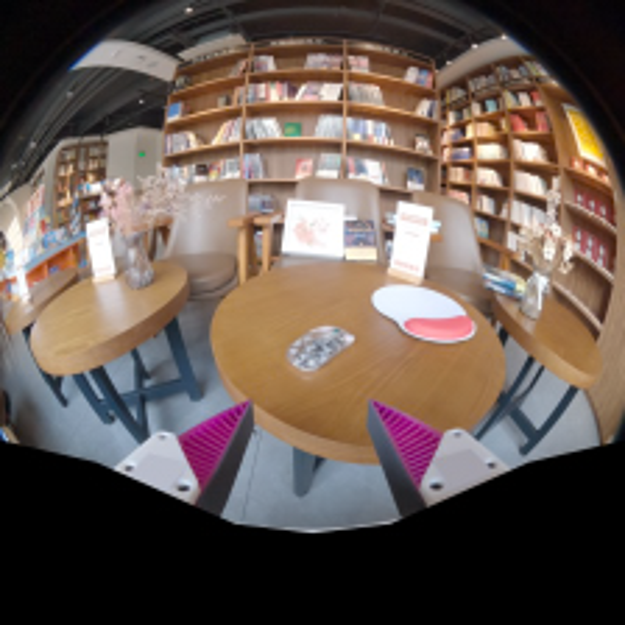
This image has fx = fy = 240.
**Nearer to camera: the spot at (305, 244), or the spot at (472, 316)? Tell me briefly.**
The spot at (472, 316).

**Am I right that the spot at (322, 191) is closer to the camera than the spot at (403, 146), or not?**
yes

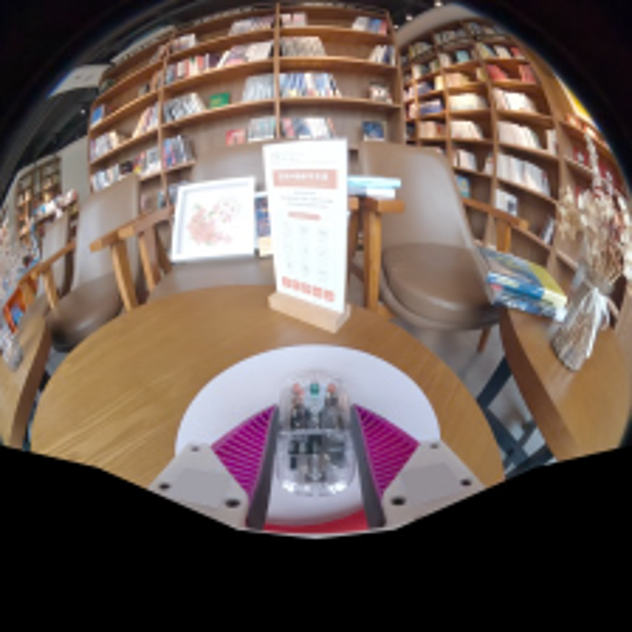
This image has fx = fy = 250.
**Nearer to camera: the spot at (441, 139), or the spot at (213, 497)? Tell me briefly.**
The spot at (213, 497).

**Am I right that the spot at (379, 221) is closer to the camera than the spot at (526, 303), or not?**
no

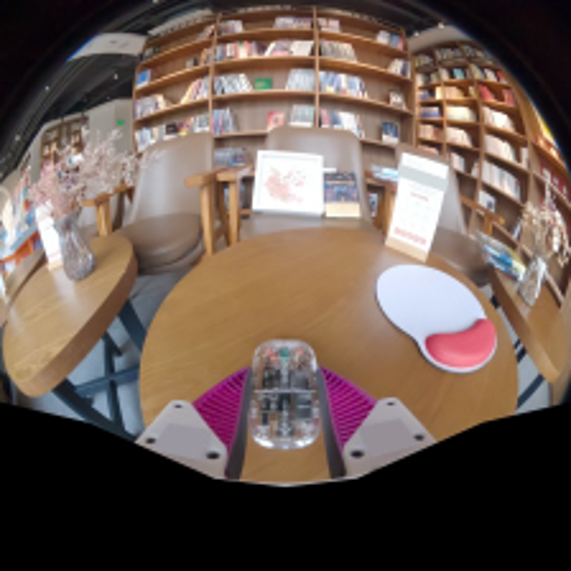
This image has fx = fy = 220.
**Nearer to camera: the spot at (110, 268), or the spot at (284, 195)? Tell me briefly.**
The spot at (110, 268).

**Am I right that the spot at (340, 144) is closer to the camera than the spot at (355, 245), or not?**
no

